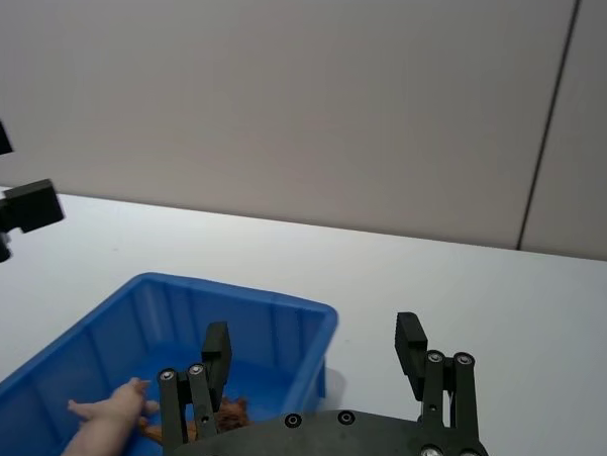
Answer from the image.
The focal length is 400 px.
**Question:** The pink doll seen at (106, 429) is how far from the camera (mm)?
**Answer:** 254

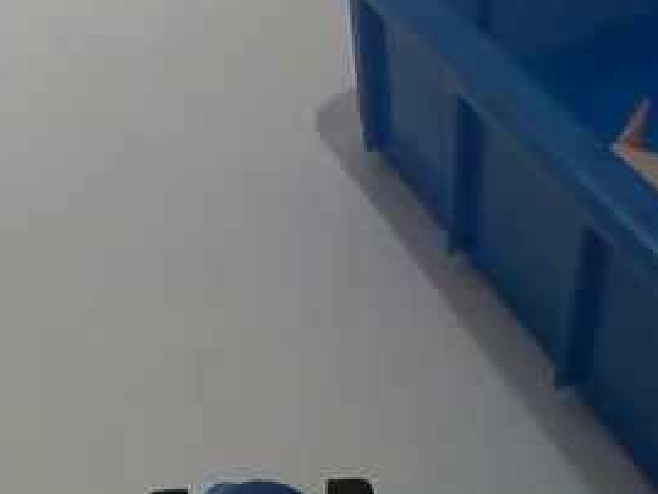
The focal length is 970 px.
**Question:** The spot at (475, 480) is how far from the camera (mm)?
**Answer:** 217

